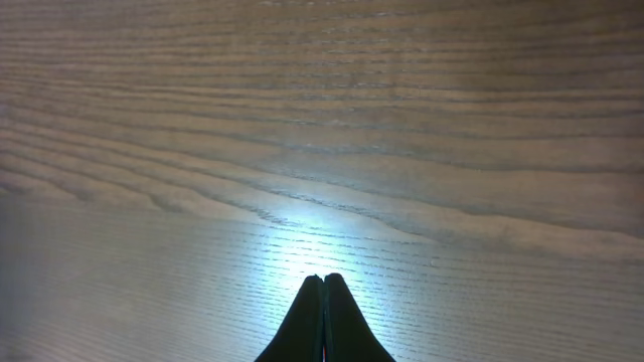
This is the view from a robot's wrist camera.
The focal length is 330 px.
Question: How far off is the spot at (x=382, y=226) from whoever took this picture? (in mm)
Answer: I'd estimate 200 millimeters.

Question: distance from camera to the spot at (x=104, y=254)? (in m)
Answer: 0.279 meters.

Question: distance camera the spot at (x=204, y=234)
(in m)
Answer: Its depth is about 0.241 meters.

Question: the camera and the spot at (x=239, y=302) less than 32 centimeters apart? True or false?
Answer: true

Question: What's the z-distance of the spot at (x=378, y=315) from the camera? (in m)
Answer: Around 0.213 meters.

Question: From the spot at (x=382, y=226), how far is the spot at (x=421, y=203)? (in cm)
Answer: Around 2.7 centimeters, point to point.

